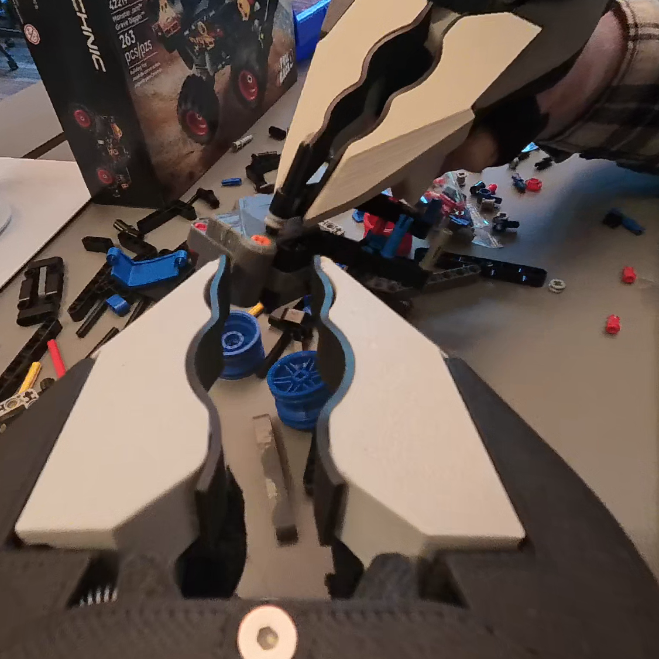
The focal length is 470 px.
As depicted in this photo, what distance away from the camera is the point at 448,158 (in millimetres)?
195

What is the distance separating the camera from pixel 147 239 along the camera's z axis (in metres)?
0.320

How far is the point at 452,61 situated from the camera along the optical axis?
16.2 centimetres

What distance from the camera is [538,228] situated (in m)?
0.314

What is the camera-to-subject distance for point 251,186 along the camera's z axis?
36.2cm

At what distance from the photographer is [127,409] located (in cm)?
7.9

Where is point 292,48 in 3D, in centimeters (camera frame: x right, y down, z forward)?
(-4.2, -29.0, 47.1)

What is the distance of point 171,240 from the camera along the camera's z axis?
0.317 metres

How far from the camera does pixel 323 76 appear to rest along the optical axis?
0.533 feet

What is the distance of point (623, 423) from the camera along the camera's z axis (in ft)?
0.721
